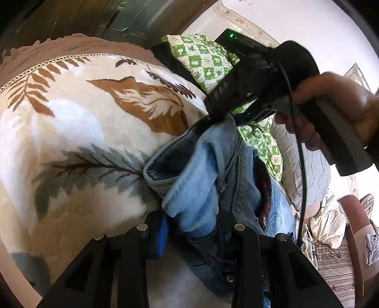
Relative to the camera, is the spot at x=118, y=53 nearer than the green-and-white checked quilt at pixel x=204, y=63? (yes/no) yes
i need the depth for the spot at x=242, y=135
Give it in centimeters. The depth is 42.0 cm.
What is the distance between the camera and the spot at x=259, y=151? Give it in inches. I'd estimate 18.3 in.
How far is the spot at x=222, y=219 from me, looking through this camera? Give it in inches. Looks like 3.5 in.
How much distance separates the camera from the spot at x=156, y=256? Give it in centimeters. Its depth is about 6.3 cm.
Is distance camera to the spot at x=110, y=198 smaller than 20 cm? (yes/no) yes
